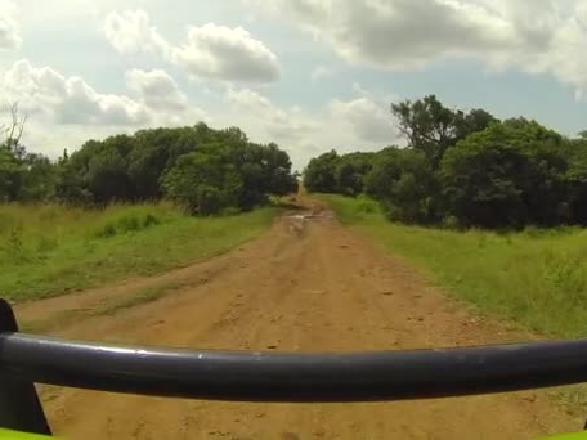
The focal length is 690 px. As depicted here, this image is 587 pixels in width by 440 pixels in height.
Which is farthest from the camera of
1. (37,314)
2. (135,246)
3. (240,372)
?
(135,246)

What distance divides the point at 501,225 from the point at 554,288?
3468 centimetres

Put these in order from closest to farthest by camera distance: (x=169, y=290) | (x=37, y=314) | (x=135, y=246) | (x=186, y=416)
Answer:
(x=186, y=416) < (x=37, y=314) < (x=169, y=290) < (x=135, y=246)

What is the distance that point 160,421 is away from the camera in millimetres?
4371

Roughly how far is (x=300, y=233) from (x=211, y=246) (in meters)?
6.35

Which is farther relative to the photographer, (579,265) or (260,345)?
(579,265)

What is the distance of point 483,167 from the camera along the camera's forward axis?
43883 mm

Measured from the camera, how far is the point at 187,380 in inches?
52.7

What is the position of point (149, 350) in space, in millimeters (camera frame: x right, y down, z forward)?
(-287, 261, 1386)

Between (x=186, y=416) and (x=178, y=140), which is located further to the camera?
(x=178, y=140)

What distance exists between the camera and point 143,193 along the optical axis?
5845 centimetres

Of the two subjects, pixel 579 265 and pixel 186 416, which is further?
pixel 579 265

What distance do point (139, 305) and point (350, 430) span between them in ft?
16.2

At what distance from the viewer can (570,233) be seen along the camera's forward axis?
25.3 m

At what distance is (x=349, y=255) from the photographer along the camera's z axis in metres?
15.3

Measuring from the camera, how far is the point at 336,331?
7.08 meters

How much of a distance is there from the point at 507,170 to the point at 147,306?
39042 mm

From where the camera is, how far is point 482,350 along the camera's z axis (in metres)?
1.40

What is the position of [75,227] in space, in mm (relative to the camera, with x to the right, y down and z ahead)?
(-6145, 200, 19590)

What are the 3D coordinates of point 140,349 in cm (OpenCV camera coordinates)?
(-31, 26, 139)

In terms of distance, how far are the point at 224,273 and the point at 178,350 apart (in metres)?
10.4

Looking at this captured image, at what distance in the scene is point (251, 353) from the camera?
1.37 meters

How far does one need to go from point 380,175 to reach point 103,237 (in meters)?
32.2
